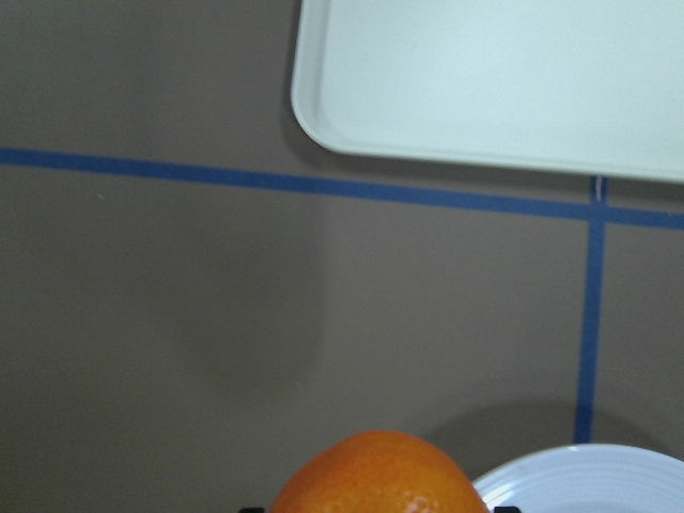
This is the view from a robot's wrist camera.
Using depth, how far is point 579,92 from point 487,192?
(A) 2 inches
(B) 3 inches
B
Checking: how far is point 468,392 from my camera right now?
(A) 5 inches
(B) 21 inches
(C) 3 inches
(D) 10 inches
D
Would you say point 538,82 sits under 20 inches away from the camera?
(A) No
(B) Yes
B
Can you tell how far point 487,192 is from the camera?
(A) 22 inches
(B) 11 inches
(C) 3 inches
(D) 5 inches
B
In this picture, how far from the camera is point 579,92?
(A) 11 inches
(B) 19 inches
A
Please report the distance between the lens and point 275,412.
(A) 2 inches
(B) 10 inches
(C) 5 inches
B
